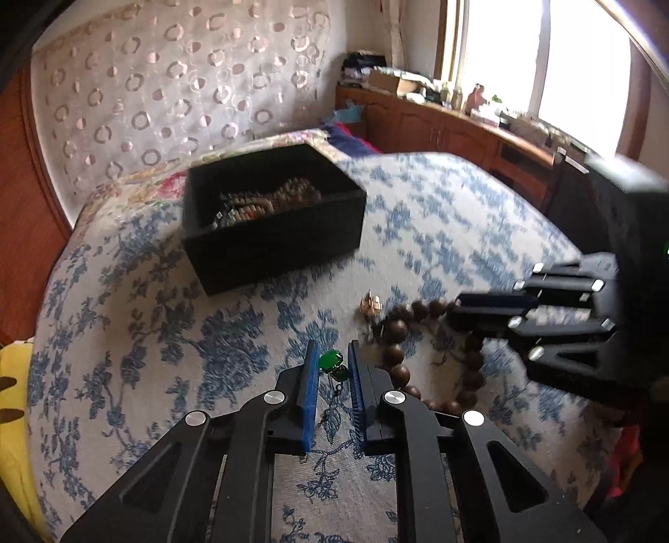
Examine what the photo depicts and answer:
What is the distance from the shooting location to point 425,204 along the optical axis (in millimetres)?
271

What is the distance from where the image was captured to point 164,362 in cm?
13.8

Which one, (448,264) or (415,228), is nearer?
(448,264)

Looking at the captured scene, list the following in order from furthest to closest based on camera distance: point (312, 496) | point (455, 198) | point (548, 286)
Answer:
point (455, 198) → point (548, 286) → point (312, 496)

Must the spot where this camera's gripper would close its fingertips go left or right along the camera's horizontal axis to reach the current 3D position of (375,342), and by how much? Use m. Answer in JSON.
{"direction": "right", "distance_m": 0.026}

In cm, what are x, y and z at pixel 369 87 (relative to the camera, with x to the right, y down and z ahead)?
(26.8, -147.7, 149.7)

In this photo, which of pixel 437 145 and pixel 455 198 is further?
pixel 437 145

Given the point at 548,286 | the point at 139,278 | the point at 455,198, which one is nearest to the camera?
the point at 548,286

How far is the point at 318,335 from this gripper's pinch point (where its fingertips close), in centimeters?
3.1

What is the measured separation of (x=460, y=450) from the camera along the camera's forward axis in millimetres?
56

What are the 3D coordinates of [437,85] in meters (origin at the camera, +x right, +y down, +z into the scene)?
(0.725, -1.398, 1.295)

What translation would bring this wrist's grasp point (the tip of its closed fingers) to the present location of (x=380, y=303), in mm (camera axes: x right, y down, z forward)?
(32, -21, 44)

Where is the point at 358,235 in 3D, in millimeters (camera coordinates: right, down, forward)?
(19, -38, 196)

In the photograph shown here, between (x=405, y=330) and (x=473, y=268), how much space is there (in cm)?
10.7

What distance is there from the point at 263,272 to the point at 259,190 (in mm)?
119

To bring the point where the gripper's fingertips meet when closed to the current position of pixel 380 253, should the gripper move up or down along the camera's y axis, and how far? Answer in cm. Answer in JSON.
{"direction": "up", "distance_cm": 6.0}

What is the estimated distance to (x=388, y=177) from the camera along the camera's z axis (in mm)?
309

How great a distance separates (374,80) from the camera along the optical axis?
1417mm

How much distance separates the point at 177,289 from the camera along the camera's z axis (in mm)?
178

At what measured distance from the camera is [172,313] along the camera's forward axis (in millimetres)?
163

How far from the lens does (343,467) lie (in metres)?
0.108

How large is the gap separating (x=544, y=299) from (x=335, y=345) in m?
0.148

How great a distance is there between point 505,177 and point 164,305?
1434 mm

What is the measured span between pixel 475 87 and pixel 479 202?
1.447 m

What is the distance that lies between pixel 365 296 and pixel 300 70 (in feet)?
7.068

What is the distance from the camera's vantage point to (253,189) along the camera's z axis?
0.814ft
